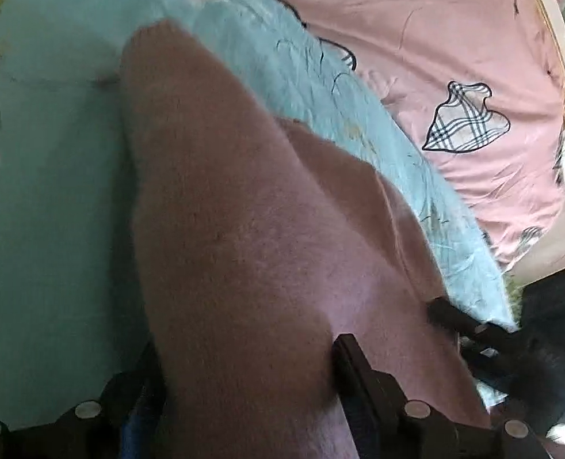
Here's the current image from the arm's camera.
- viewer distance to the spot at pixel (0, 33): 12.6cm
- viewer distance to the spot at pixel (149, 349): 9.9cm
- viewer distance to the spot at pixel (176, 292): 10.0cm
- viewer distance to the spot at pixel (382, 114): 48.0cm
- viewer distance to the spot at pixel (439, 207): 55.6cm
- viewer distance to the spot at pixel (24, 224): 11.0cm
